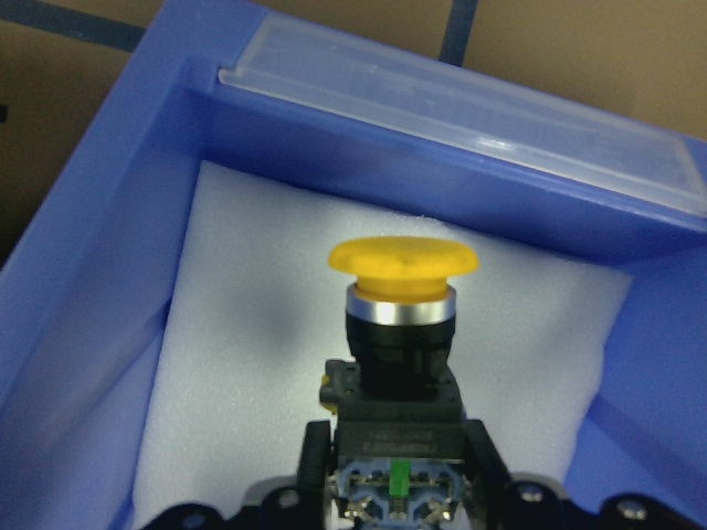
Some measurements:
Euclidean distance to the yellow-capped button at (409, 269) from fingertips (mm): 64
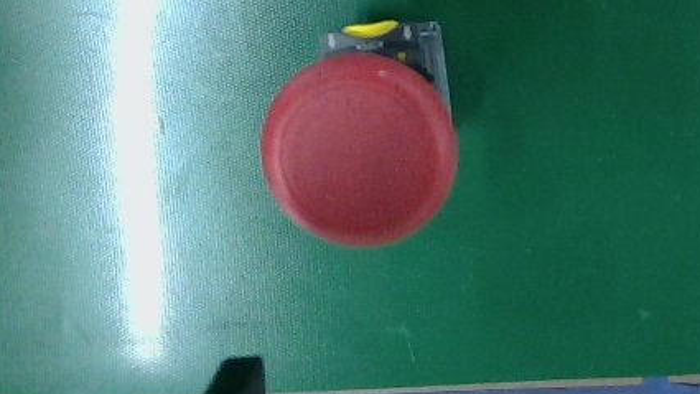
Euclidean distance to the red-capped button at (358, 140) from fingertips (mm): 58
